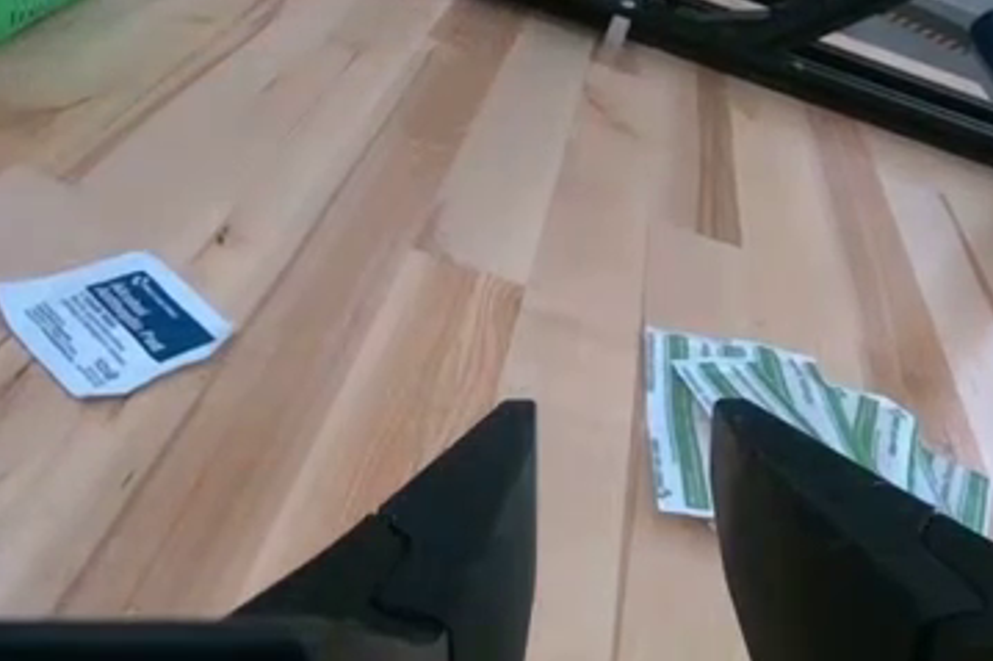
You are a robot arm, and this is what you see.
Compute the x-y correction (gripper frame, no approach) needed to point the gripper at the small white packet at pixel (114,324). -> left by 5.2 inches; down by 1.5 inches
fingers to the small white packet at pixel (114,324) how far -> 7.6 inches
